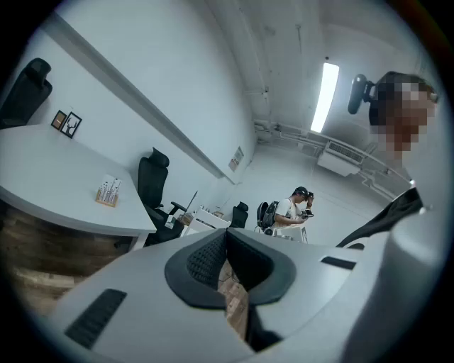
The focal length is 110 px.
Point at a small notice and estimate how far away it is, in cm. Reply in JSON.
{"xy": [236, 157], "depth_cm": 244.5}
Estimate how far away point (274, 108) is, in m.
1.91
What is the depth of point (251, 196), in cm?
266.0
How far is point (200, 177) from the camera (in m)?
1.98
